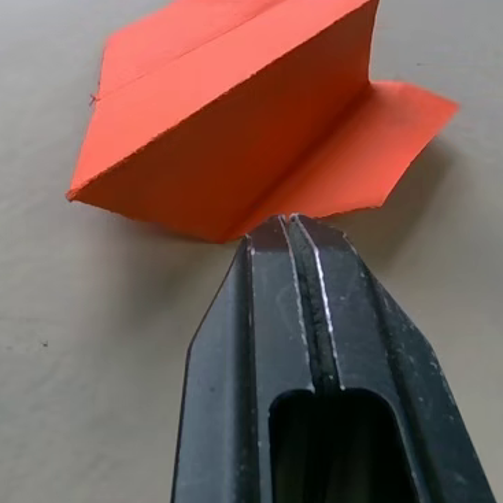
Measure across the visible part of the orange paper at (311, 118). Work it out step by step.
True span ≈ 11.5 cm
Opposite edges: (97, 102), (438, 128)
Apparent span = √((438 - 97)² + (128 - 102)²) = 342 px
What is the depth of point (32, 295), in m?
0.13
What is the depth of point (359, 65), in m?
0.18
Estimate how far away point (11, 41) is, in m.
0.17
